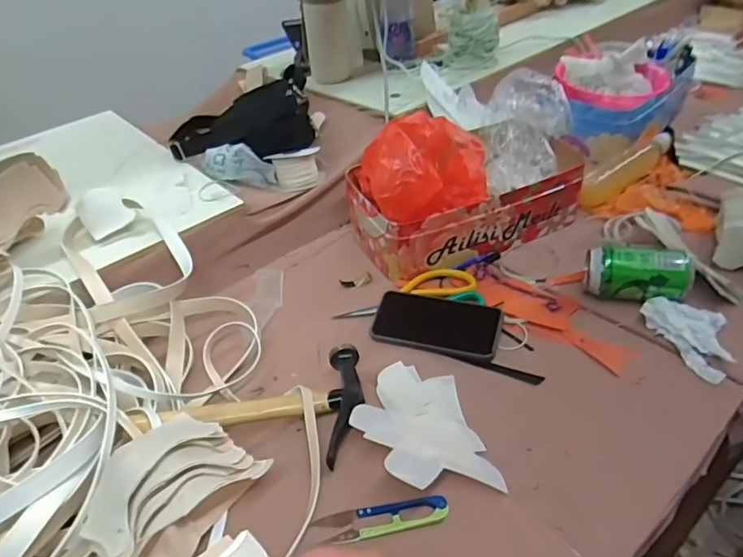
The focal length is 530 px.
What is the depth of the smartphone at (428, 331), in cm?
66.5
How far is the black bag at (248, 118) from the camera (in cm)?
89.5
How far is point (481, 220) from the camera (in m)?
0.75
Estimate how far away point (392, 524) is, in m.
0.46
